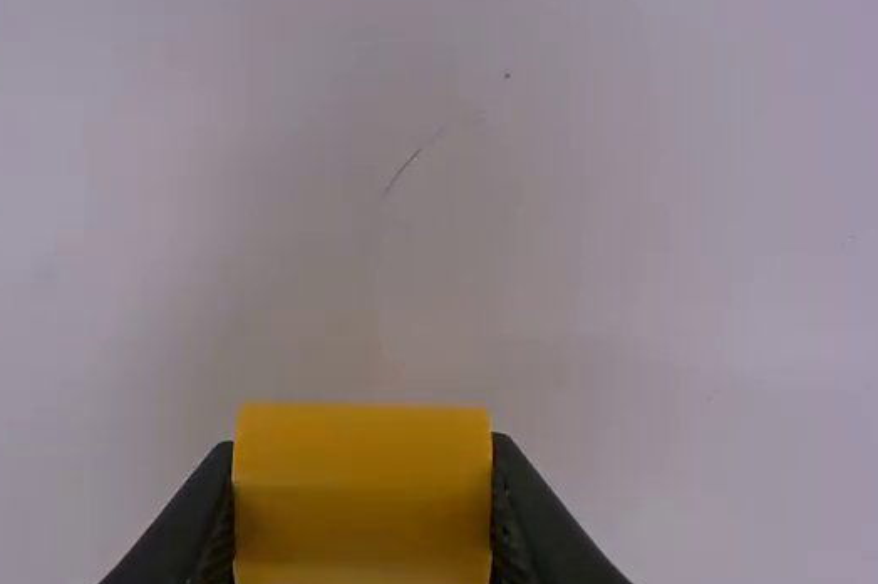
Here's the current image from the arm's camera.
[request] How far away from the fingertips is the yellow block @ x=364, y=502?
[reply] 1.4 centimetres in a straight line.
